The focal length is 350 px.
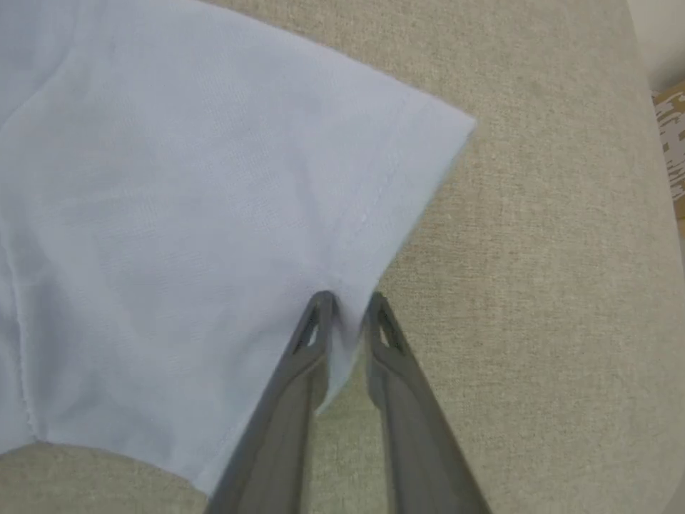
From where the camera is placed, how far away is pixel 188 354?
0.11 metres

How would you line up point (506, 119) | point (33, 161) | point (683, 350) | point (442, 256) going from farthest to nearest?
point (683, 350)
point (506, 119)
point (442, 256)
point (33, 161)

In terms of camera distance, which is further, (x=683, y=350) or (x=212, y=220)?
(x=683, y=350)

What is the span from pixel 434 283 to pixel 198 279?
0.09m

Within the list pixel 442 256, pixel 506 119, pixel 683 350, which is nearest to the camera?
pixel 442 256

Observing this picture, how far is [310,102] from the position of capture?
0.12 metres

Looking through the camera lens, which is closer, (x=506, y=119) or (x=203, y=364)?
(x=203, y=364)

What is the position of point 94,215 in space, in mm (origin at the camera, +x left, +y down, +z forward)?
(76, -13, 108)

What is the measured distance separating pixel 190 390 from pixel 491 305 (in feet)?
0.40

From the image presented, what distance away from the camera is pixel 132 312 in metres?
0.11

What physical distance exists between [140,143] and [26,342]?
0.07m

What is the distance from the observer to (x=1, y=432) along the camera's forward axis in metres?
0.10

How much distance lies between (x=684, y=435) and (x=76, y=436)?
28.8 cm

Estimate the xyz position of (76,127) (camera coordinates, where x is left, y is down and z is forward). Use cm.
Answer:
(8.2, -4.0, 10.7)

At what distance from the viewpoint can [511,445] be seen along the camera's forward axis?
148mm

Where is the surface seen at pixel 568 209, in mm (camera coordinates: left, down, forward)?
(-113, -24, 172)

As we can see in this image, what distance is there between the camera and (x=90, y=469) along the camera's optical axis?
10.7 centimetres

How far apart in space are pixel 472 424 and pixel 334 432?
0.193ft

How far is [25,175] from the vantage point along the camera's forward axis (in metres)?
0.10

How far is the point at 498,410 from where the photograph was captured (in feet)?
0.48

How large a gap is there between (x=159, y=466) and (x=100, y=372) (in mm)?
36

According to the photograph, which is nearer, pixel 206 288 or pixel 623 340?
pixel 206 288

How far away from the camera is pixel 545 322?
15.9cm
